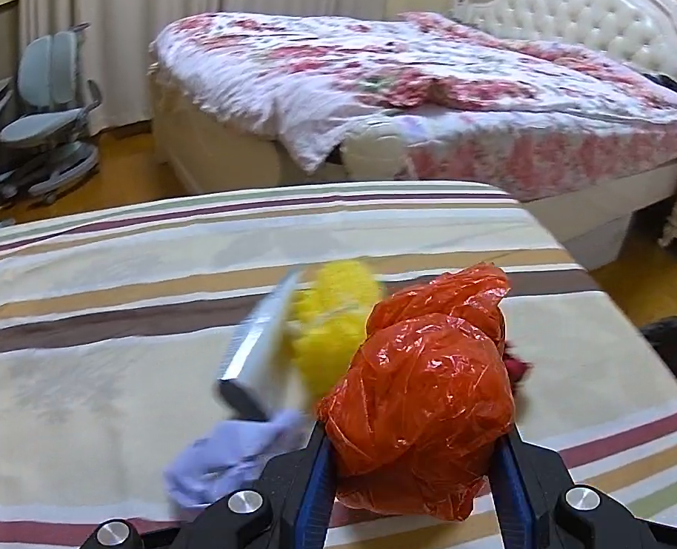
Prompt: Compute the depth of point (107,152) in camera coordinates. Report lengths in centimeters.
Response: 233.8 centimetres

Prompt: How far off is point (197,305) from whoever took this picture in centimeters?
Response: 28.5 centimetres

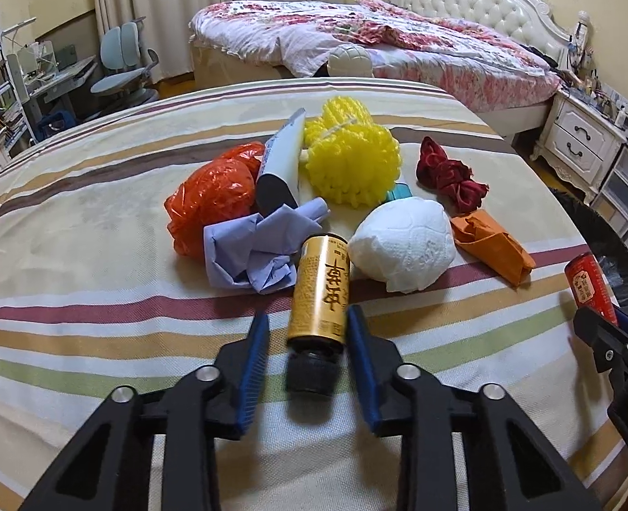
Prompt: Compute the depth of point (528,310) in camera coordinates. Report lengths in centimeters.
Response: 12.9 centimetres

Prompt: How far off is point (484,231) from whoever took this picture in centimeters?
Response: 14.1 centimetres

